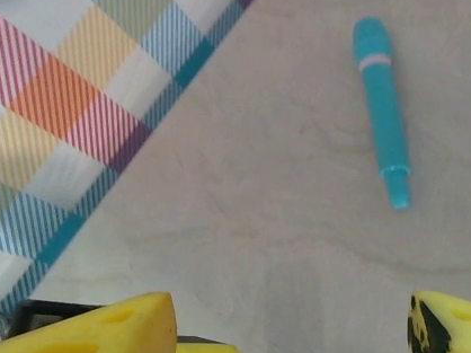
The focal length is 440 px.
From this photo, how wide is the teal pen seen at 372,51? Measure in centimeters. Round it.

3 centimeters.

